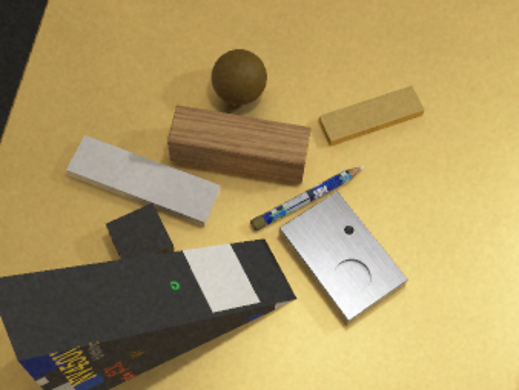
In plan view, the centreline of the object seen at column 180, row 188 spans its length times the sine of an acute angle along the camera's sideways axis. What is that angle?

roughly 72°

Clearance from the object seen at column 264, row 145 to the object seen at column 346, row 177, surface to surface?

roughly 0.7 cm

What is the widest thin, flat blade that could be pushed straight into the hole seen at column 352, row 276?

roughly 2.4 cm

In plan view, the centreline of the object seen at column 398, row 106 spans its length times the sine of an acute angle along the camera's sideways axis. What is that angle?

roughly 66°

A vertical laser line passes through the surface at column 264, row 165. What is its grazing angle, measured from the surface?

roughly 1°

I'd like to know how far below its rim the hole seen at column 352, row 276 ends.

roughly 0.4 cm

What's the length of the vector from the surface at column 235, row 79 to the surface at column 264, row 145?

roughly 5.3 cm

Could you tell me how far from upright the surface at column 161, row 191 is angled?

roughly 90°

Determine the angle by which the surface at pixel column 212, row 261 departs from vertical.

roughly 51°

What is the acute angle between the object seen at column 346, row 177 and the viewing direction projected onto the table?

roughly 56°

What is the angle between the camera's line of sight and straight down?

roughly 23°

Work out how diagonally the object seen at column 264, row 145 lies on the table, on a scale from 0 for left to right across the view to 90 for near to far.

roughly 10°

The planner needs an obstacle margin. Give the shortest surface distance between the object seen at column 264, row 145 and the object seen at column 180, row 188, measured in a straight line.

roughly 0.8 cm

